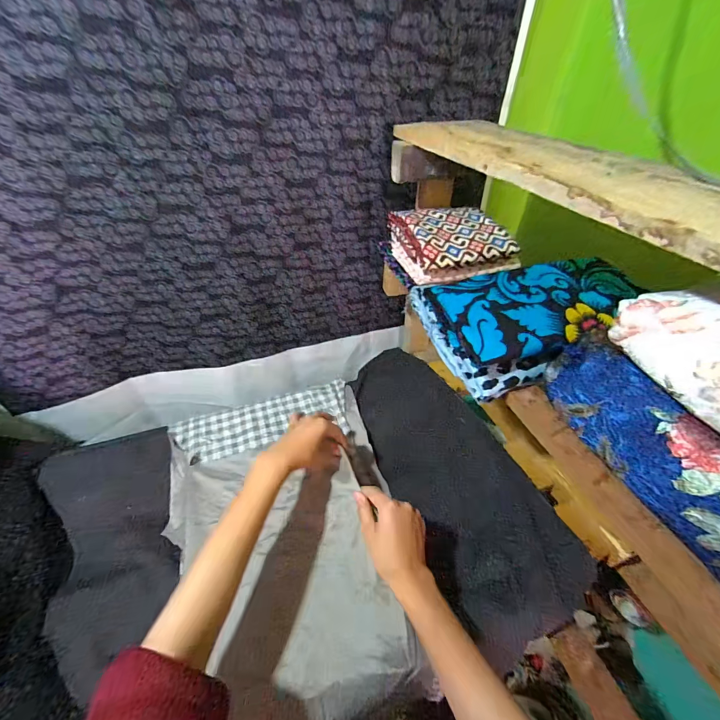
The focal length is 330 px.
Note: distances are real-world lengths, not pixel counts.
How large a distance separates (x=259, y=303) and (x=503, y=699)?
69.3cm

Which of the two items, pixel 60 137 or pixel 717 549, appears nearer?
pixel 717 549

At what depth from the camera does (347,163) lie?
0.603m

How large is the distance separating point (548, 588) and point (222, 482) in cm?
48.8

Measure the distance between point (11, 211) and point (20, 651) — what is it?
0.587 meters

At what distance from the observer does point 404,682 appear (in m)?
0.370

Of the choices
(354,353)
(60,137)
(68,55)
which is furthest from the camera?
(354,353)

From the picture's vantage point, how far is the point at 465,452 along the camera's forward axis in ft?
1.882

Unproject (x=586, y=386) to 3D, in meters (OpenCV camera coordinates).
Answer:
(0.220, 0.026, 0.320)

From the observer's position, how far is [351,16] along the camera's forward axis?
0.478 m

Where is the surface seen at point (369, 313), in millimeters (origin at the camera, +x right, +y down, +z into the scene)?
(24, -118, 835)

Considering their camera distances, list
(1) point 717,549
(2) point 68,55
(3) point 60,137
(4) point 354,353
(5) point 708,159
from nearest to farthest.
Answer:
1. (1) point 717,549
2. (2) point 68,55
3. (3) point 60,137
4. (5) point 708,159
5. (4) point 354,353

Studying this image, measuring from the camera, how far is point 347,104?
0.544 m

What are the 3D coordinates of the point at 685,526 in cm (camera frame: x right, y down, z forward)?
(25.3, 13.0, 25.7)

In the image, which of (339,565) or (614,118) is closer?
(339,565)

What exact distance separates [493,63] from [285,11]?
1.149 feet

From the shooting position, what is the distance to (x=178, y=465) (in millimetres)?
556

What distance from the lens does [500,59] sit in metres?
0.563

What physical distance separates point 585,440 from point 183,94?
0.677 metres

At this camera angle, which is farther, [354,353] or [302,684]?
[354,353]

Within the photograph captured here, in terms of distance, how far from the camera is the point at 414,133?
1.687 ft

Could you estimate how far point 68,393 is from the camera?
0.696m

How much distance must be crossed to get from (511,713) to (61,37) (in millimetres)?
885
